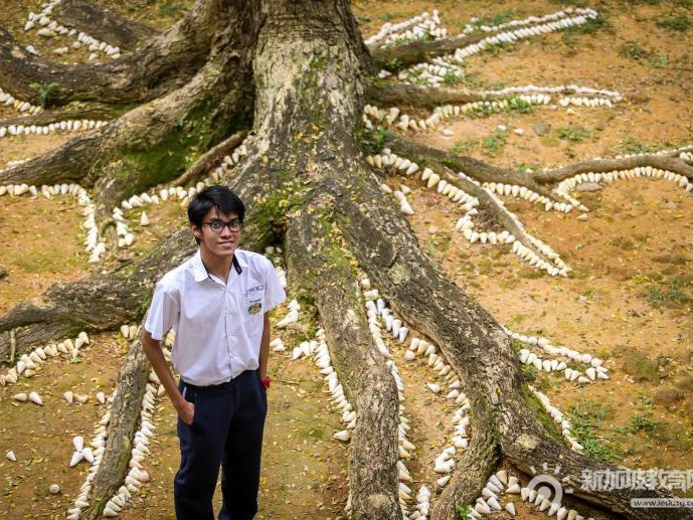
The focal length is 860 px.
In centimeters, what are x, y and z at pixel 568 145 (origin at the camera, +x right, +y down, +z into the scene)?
(215, -111, 834)

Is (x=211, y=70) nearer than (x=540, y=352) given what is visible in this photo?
No

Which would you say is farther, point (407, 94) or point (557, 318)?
point (407, 94)

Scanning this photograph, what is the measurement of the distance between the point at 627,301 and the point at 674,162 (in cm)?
210

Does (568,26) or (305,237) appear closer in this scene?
(305,237)

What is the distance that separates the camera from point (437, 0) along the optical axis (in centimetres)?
1114

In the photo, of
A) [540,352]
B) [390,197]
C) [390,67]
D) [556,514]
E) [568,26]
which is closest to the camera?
[556,514]

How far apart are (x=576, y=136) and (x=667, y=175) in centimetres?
97

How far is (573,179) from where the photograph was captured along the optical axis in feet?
25.6

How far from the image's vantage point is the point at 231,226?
3777 millimetres

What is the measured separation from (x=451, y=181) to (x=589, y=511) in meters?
3.48

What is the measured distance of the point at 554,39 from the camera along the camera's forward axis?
10.3 m

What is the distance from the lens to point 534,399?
545cm

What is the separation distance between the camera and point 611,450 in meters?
5.18

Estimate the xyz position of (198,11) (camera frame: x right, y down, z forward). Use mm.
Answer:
(-1329, -2233, 7746)

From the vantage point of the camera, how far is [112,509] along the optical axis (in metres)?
4.64

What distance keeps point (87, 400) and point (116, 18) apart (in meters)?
6.00

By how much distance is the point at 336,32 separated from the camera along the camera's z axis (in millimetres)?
7355

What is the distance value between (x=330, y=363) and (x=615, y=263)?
2.60m

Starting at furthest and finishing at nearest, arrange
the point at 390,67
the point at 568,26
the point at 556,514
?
the point at 568,26 → the point at 390,67 → the point at 556,514

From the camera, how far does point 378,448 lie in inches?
190

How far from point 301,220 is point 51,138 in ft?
10.7

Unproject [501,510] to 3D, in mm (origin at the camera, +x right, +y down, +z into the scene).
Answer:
(860, 1390, 4785)
